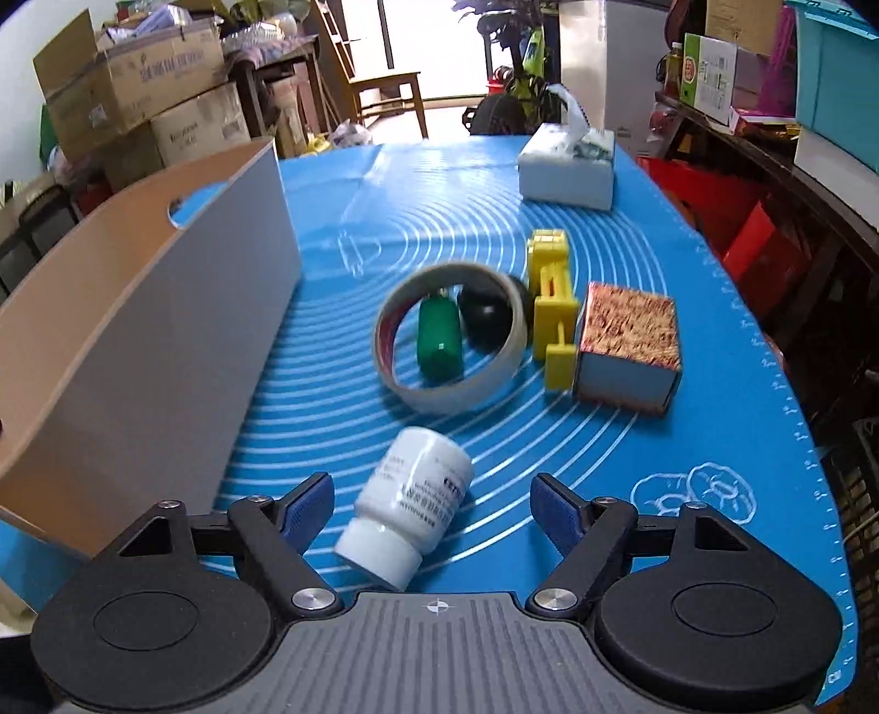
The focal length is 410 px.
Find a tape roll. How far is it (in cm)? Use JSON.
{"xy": [456, 397], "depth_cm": 19.6}
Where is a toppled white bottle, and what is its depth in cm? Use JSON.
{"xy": [407, 504], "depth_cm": 14.1}
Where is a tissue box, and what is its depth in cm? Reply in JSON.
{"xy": [554, 174], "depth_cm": 32.9}
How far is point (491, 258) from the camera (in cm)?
29.7
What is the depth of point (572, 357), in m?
0.186
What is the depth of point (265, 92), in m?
1.045
